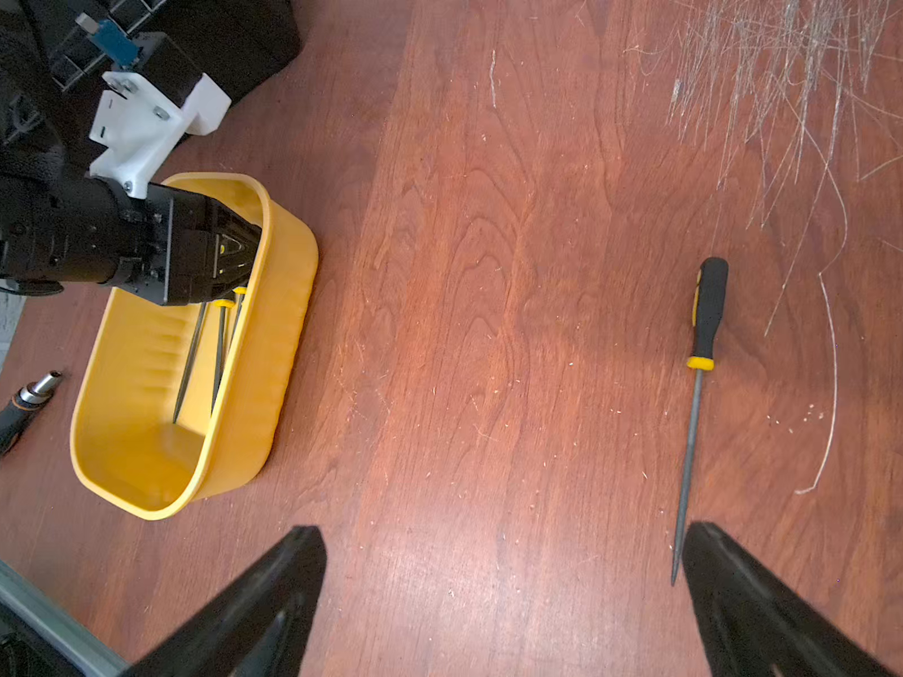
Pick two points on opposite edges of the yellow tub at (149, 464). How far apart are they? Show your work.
True size: about 16.8 cm
Edge pixels: (103, 319), (289, 376)
Apparent size = sqrt((289 - 103)^2 + (376 - 319)^2) = 195 px
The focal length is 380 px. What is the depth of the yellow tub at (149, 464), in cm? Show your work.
Depth = focal length * true size / apparent size = 380 * 16.8 / 195 = 32.7 cm
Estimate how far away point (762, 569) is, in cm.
8.0
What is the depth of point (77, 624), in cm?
36.0
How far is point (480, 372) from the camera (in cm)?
27.1
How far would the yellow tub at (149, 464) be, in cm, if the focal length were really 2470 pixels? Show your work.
Depth = focal length * true size / apparent size = 2470 * 16.8 / 195 = 212.8 cm
